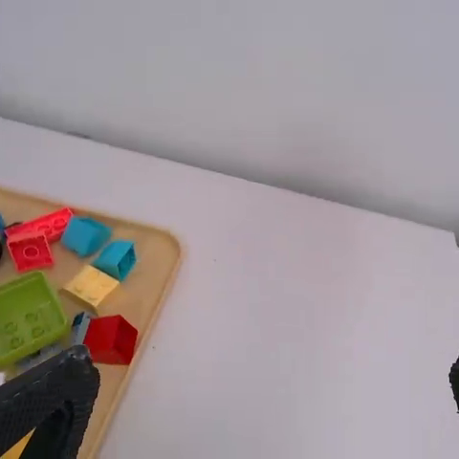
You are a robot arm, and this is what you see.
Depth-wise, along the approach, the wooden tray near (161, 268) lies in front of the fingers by 264mm.
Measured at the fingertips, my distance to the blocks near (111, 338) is 249mm.
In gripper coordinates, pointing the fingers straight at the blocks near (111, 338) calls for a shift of 129mm left and 137mm down.
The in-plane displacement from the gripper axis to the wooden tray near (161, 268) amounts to 115mm left and 132mm down.
